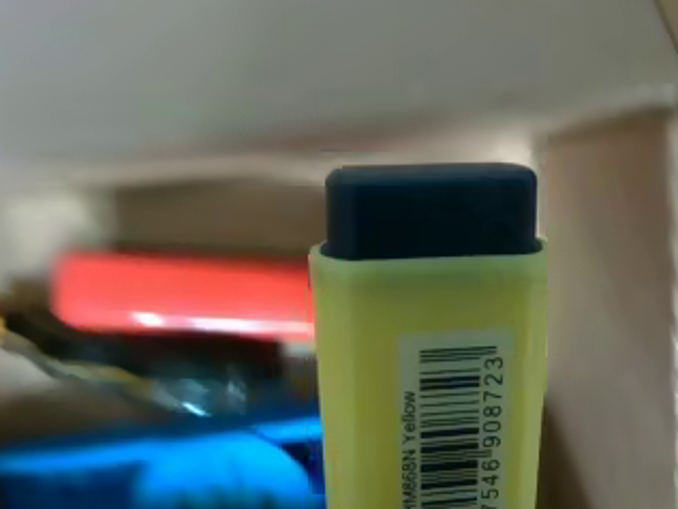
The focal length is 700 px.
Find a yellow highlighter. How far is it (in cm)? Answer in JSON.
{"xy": [426, 266], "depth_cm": 6.9}
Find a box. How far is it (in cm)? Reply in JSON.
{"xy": [9, 105], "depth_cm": 11.9}
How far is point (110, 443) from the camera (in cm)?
20.4
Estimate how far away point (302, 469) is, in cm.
20.7
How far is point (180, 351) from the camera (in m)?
0.186
